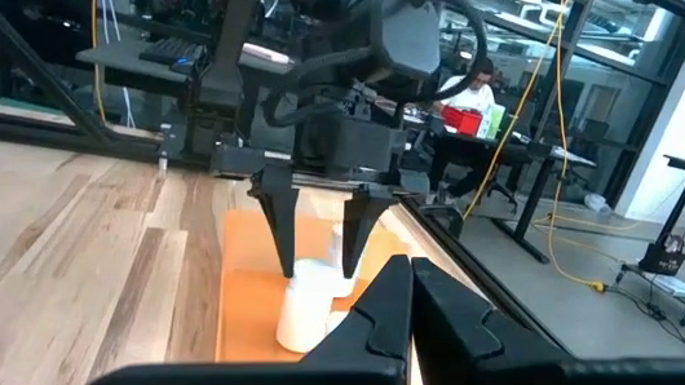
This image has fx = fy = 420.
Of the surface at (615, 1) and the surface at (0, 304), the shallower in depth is the surface at (0, 304).
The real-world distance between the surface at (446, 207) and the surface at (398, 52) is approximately 51.4 cm.
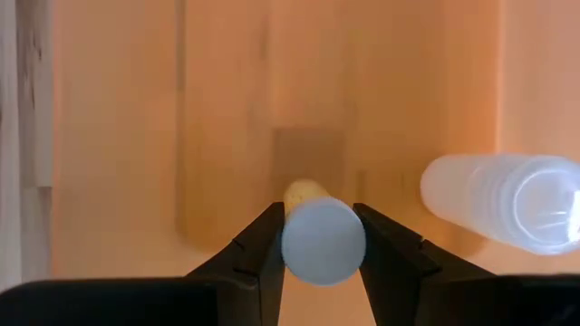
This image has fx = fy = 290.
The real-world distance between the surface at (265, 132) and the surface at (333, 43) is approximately 5.8 cm.
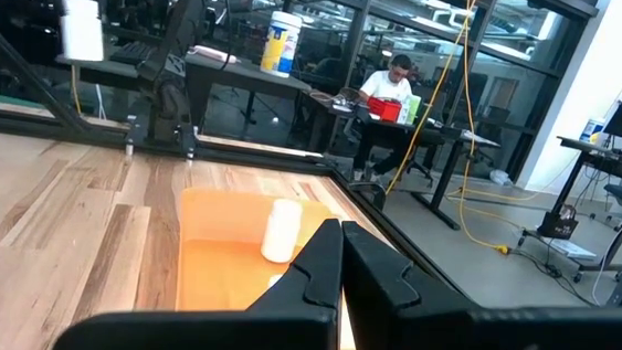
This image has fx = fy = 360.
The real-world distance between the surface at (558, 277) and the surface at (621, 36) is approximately 305.1 cm.
